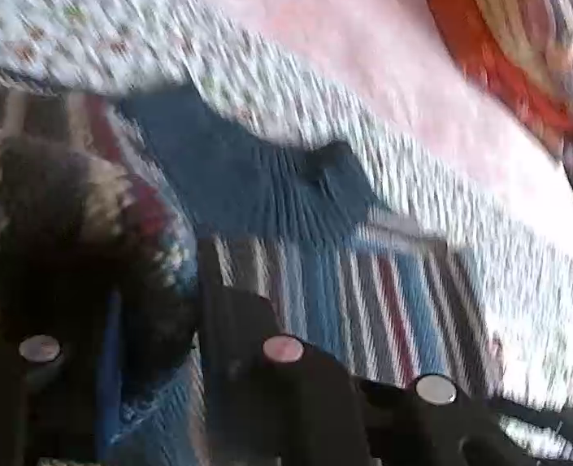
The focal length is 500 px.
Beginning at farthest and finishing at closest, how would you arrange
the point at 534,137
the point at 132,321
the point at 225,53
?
the point at 534,137
the point at 225,53
the point at 132,321

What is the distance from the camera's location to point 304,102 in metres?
0.401

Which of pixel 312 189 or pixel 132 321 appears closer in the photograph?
pixel 132 321

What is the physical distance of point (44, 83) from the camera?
0.770 ft

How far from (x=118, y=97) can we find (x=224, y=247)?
0.342 feet

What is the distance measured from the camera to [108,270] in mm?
94

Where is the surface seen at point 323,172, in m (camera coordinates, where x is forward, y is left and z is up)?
(0.351, -0.027, 0.041)

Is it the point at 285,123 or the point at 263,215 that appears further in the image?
the point at 285,123

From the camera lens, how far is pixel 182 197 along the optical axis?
0.270 meters

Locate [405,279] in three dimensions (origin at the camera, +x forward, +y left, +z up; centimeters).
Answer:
(38.3, -9.4, -3.8)

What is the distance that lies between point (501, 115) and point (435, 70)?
225 mm

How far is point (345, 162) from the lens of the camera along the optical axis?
0.363 meters

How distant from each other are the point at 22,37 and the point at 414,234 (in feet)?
1.207

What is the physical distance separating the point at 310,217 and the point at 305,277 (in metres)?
0.047

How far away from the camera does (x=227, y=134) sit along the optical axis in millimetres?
317

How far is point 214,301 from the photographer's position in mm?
97

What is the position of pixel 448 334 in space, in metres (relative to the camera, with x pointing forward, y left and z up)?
(0.392, -0.135, -0.086)

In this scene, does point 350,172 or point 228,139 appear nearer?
point 228,139

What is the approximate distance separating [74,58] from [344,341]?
238mm

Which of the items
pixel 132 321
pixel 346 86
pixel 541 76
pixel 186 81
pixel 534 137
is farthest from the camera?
pixel 534 137

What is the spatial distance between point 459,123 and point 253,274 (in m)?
0.484

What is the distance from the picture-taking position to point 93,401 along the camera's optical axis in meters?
0.069

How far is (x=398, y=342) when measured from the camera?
34.8cm
